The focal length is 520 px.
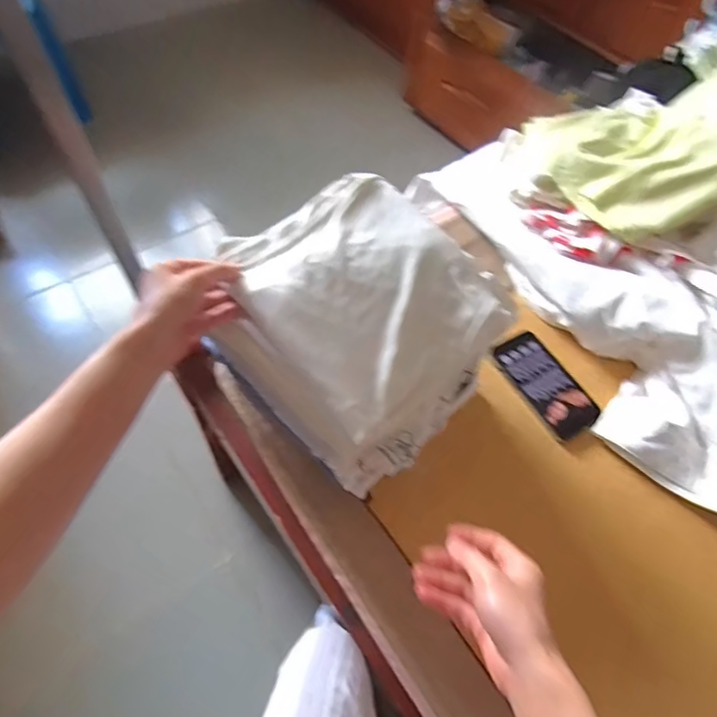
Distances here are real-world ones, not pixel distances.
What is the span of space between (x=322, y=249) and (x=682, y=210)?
0.439 m

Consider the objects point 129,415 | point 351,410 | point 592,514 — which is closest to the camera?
point 129,415

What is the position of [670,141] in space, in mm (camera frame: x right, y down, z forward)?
(384, -267, 641)

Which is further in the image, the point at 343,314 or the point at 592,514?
the point at 592,514

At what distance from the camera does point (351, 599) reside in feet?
1.760

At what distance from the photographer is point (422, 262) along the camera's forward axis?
48.3 centimetres

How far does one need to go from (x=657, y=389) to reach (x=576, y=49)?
3.283 ft

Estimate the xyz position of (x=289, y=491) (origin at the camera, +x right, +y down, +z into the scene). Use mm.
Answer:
(-77, 148, 578)

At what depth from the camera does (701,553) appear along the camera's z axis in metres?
0.556

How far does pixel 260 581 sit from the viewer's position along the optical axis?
3.153 feet

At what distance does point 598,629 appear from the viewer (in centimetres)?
53.9

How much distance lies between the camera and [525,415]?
24.79 inches

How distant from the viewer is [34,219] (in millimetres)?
1352

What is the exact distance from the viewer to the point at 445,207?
0.817 m

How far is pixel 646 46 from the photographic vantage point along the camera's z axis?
111.1 centimetres

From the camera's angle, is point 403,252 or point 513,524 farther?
point 513,524

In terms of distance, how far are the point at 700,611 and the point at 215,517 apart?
0.762 metres

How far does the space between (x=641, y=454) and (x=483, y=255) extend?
34.0 cm

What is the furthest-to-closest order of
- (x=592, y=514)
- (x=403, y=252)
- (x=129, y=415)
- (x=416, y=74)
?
(x=416, y=74) > (x=592, y=514) > (x=403, y=252) > (x=129, y=415)

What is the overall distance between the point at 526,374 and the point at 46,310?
114.9cm

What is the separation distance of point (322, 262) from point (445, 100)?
51.79 inches

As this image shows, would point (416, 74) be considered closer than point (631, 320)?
No

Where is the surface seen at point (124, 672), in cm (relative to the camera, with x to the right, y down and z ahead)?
(-40.3, 54.1, 89.6)
